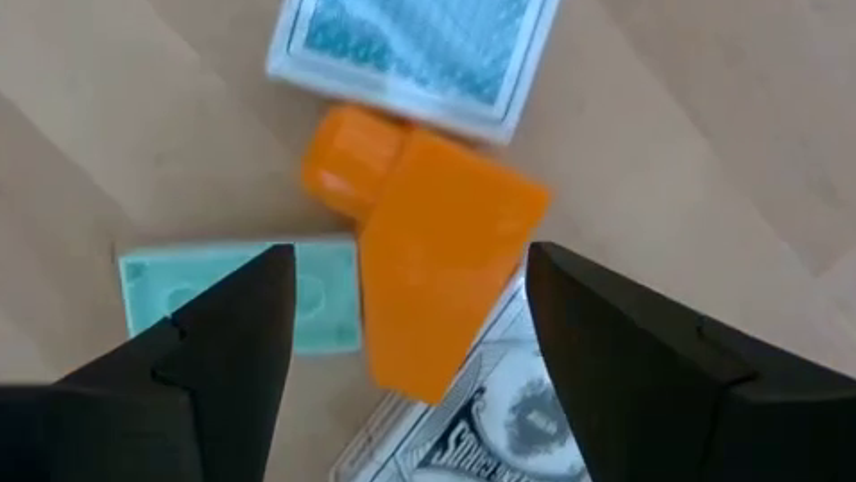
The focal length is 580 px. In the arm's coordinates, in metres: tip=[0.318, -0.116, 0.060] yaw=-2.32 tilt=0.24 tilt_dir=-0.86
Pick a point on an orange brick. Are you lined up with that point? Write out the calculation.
Orange brick: pixel (432, 253)
Where the gripper would land: (393, 227)
Error right in the image: about 0.010 m
Error up in the image: about -0.007 m
Image right, in the arm's axes = (cos(yaw), sin(yaw)) = (cos(-2.32), sin(-2.32)) = (-0.681, -0.732)
Image up, in the arm's axes = (-sin(yaw), cos(yaw)) = (0.732, -0.681)
Move = error right * image right + error up * image up = 0.010 * (-0.681, -0.732) + (-0.007) * (0.732, -0.681) = (-0.012, -0.003) m
New position = tip + move = (0.318, -0.116) + (-0.012, -0.003) = (0.306, -0.119) m
Length of the move = sqrt((-0.012)^2 + (-0.003)^2) = 0.012 m
Lined up (within 0.02 m)? 0.012 < 0.02, so yes
